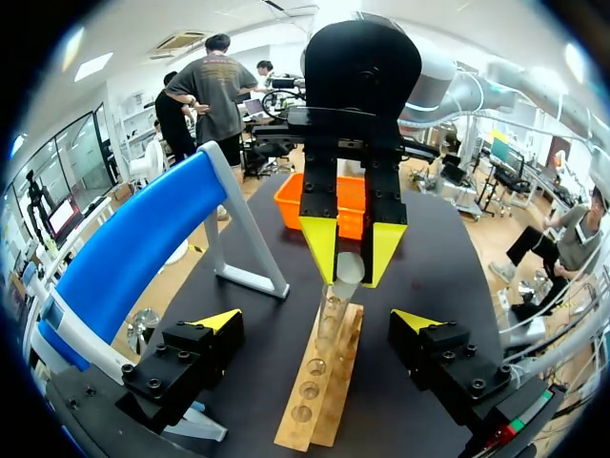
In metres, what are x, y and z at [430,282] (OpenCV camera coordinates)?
(0.246, 0.094, 0.373)

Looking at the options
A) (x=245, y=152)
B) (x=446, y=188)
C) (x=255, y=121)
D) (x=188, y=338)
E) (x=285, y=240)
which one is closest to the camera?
(x=188, y=338)

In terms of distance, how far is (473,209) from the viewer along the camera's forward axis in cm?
178.0

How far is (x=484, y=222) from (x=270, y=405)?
8.644 feet

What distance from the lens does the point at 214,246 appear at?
1.106ft

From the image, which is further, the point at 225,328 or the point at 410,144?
the point at 410,144

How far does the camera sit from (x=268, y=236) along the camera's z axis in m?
0.485

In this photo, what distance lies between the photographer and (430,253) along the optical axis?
436 millimetres

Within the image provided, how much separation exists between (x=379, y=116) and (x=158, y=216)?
20.8 centimetres

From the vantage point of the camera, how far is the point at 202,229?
171.5cm

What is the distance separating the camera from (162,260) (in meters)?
0.156

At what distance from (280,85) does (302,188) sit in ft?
0.374

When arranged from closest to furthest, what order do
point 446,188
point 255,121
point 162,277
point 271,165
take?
point 162,277 < point 446,188 < point 255,121 < point 271,165

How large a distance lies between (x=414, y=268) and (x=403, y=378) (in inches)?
9.37

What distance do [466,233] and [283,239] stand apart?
1.762 ft

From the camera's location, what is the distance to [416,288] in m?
0.366

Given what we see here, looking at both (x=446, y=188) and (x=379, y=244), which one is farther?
(x=446, y=188)

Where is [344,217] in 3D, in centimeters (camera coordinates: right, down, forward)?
(6.4, -4.6, 42.6)

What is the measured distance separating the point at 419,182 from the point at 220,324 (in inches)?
101.33

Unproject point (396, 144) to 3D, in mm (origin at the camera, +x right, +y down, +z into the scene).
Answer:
(55, -63, 118)

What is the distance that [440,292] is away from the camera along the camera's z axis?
354mm

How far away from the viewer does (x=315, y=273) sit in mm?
403

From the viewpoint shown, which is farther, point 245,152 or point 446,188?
point 245,152
